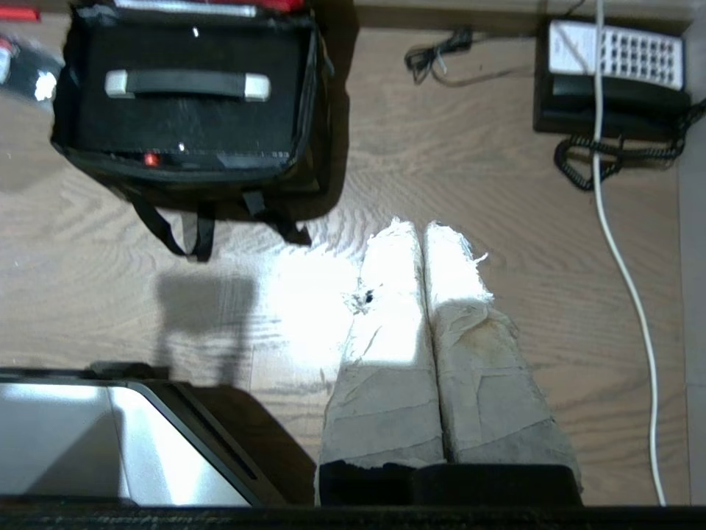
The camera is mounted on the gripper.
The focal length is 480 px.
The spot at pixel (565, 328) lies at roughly 681 mm from the camera.
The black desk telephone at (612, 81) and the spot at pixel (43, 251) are 872 mm apart.
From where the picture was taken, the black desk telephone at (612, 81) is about 664 mm away.
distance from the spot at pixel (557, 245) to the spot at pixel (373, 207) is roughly 284 mm
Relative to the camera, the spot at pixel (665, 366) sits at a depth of 658 mm.
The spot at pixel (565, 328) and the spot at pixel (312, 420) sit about 391 mm from each other.
